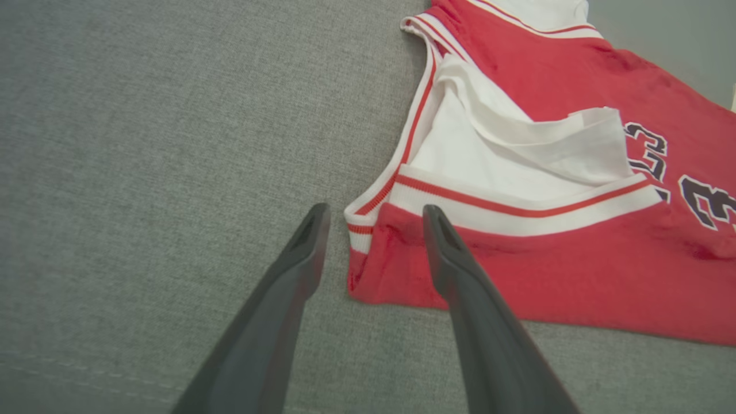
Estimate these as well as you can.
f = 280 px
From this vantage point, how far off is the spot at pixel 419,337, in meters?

0.123 m

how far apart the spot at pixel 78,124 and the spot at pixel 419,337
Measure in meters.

0.177 m

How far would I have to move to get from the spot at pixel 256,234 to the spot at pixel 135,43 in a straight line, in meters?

0.121 m

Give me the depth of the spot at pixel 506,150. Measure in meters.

0.149 m

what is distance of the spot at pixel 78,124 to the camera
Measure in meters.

0.117 m

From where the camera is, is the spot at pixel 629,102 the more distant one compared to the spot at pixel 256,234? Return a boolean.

true

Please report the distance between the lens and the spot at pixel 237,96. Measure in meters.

0.139 m

